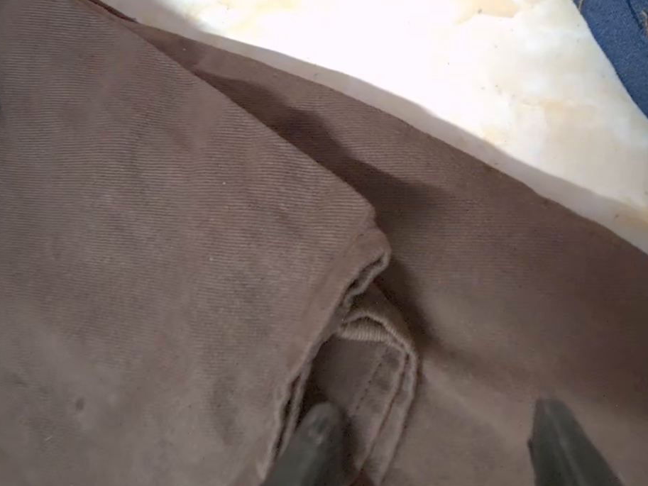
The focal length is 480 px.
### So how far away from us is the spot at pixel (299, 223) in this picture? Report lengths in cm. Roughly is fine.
19 cm

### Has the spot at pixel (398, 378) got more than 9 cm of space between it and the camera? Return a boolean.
true

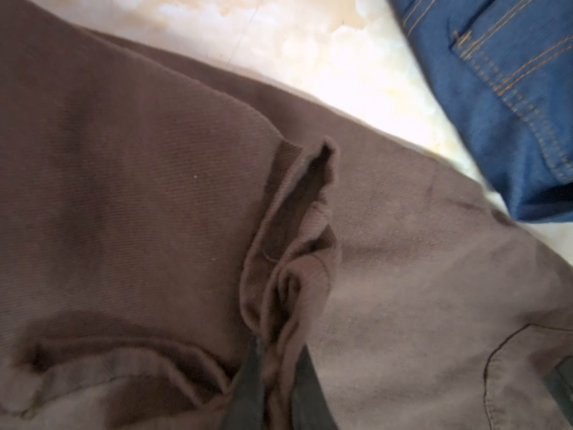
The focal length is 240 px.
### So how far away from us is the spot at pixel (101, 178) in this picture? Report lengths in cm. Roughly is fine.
10 cm

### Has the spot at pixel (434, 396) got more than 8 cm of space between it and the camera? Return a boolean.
true

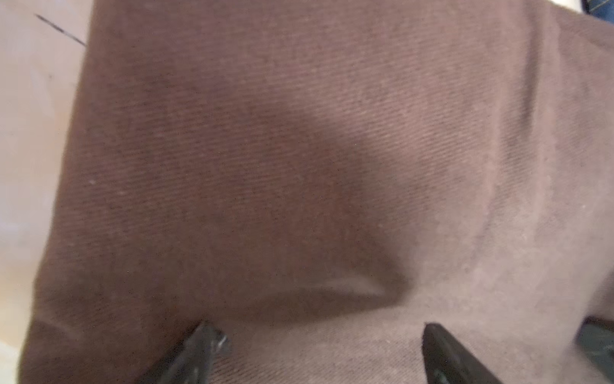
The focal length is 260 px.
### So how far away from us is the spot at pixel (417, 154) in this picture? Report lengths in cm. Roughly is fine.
9 cm

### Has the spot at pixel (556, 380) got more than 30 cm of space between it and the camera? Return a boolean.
false

